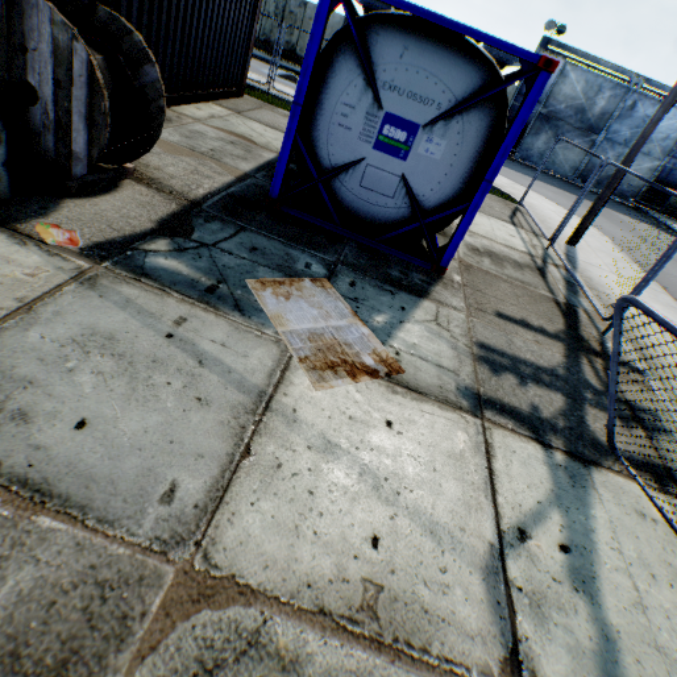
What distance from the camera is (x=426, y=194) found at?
590cm

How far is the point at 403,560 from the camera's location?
2699 millimetres

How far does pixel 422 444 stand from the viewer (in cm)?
351

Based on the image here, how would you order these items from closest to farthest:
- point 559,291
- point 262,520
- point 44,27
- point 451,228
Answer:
point 262,520
point 44,27
point 559,291
point 451,228

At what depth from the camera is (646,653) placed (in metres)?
2.77

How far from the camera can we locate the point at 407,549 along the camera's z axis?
109 inches

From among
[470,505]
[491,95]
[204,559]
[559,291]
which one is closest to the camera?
[204,559]

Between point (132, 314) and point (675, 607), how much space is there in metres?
4.61

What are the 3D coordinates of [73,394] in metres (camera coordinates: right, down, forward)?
(-1.73, 0.35, 2.79)

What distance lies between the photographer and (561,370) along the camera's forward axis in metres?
5.30

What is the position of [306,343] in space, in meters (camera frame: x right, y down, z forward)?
(-0.31, 0.03, 4.02)

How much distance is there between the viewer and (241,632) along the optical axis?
2.14 meters

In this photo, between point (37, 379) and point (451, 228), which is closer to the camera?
point (37, 379)

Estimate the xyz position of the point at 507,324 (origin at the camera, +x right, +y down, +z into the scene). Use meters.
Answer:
(2.34, -0.21, 5.83)

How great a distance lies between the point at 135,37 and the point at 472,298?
5.38 metres

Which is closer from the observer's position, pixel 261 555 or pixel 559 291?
pixel 261 555

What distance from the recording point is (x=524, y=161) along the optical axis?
85.1 feet

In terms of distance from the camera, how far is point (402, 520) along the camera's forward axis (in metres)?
2.91

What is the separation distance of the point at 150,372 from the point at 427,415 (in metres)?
2.31

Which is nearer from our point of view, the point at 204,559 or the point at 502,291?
the point at 204,559

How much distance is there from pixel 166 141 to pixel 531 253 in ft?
25.0

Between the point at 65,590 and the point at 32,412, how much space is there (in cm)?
109

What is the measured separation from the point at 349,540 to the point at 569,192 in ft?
77.7
